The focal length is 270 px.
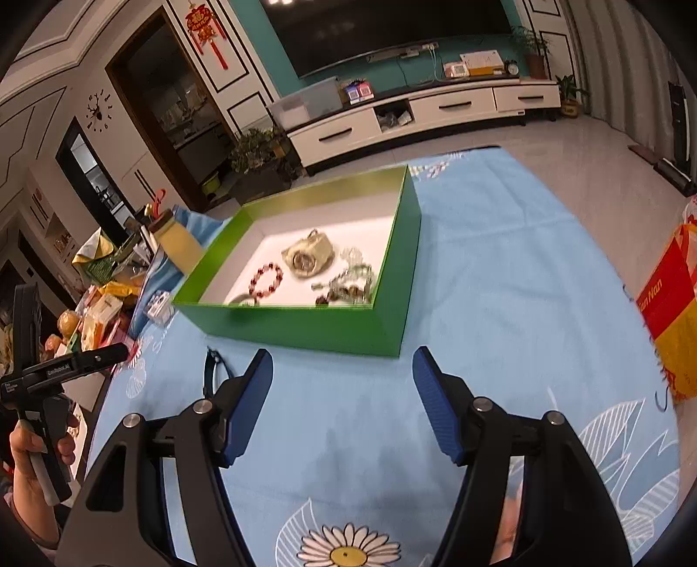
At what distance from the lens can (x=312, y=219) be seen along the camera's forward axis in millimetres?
392

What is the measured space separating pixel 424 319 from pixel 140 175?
315.0 centimetres

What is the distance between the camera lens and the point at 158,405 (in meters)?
0.277

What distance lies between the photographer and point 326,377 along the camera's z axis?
9.08 inches

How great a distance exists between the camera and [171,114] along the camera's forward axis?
2873 mm

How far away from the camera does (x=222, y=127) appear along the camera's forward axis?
304.9 centimetres

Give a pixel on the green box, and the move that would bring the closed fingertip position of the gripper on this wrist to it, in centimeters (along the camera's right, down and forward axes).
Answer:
(304,324), offset (-3.3, -0.4, 8.1)

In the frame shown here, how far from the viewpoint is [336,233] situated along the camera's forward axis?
374 millimetres

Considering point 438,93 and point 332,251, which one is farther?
point 438,93

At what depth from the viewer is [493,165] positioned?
0.358m

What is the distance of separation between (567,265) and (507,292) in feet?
0.260

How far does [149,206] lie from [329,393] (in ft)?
1.604

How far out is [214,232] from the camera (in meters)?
0.582

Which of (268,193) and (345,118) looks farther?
(268,193)

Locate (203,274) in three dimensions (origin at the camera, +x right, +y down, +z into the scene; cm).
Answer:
(-19.8, -1.4, 34.1)

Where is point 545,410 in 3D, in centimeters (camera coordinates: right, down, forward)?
(14.3, 9.0, 13.5)

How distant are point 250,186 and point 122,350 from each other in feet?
5.776

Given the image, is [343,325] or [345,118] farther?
[345,118]

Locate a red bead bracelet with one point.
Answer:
(265, 280)

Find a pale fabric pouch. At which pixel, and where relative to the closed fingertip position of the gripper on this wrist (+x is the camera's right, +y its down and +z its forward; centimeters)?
(308, 257), offset (-4.4, -6.7, 18.8)
